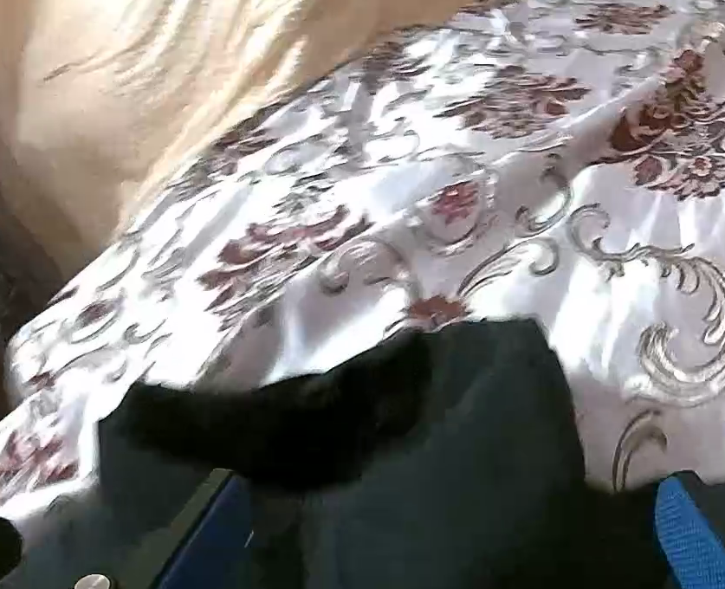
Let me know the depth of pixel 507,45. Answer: 672 mm.
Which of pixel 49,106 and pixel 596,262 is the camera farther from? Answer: Pixel 49,106.
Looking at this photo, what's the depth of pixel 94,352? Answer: 424 mm.
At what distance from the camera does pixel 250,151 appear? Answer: 622 mm.
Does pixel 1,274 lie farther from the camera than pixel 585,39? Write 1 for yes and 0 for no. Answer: 1
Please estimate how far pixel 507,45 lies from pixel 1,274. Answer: 1078 mm.
